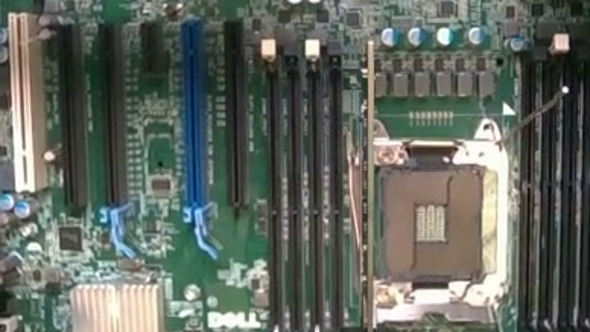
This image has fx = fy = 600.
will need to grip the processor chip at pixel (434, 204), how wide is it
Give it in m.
0.049m
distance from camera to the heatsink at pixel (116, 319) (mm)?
304mm
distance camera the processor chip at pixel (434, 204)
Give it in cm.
30.2cm
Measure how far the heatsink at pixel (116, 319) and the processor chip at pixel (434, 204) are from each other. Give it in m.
0.172m
